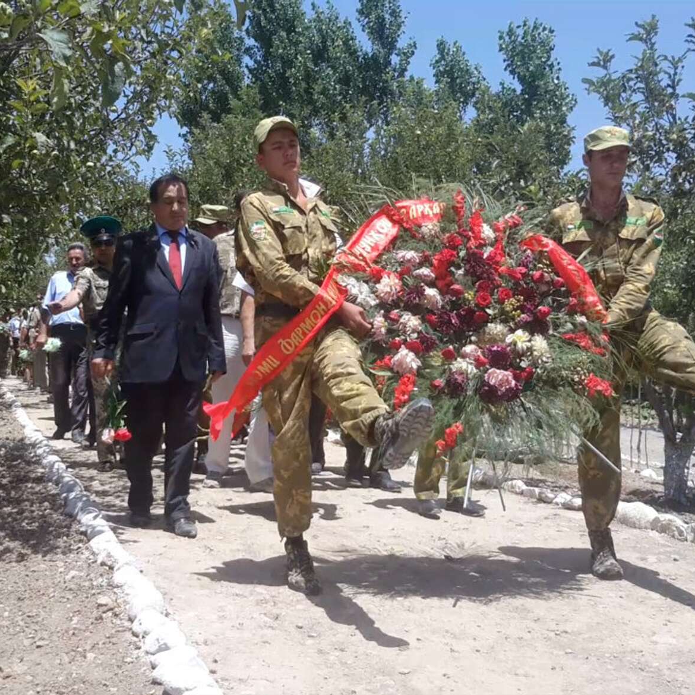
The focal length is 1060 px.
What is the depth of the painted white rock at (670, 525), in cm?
731.2
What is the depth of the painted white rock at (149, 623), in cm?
459.0
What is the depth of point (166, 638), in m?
4.375
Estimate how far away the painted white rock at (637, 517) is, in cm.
766.8
